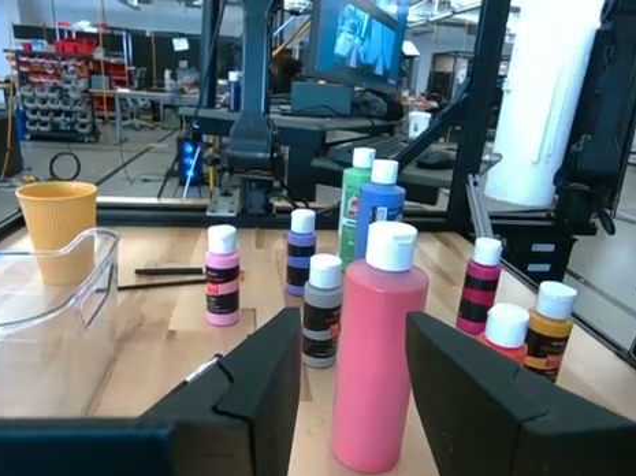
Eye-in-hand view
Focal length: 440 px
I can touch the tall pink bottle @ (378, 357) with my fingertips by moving 1.1 inches right, 3.9 inches down and 5.3 inches forward.
